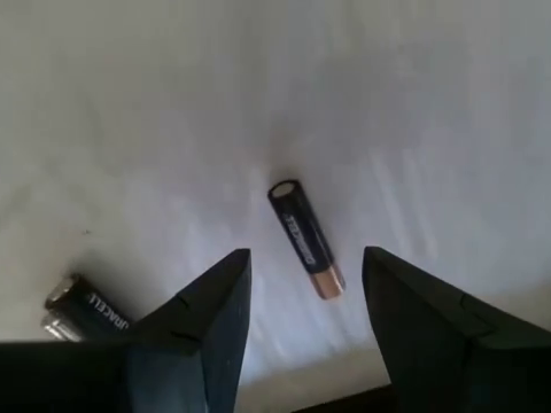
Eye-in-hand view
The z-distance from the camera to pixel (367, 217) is 0.12 m.
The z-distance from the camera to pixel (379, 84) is 0.10 m.
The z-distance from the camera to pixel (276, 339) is 0.14 m.
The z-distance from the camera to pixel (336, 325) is 0.14 m.
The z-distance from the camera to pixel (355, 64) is 0.10 m.
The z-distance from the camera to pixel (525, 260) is 0.14 m.
